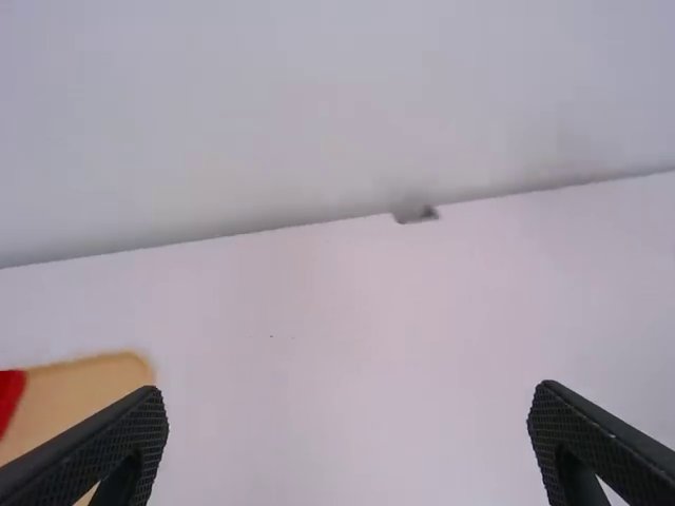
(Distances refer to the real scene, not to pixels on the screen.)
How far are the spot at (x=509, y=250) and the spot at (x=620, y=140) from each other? 30 centimetres
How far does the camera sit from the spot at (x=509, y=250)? 54 centimetres
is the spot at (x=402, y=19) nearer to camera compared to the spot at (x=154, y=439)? nope
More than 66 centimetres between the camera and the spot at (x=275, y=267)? nope
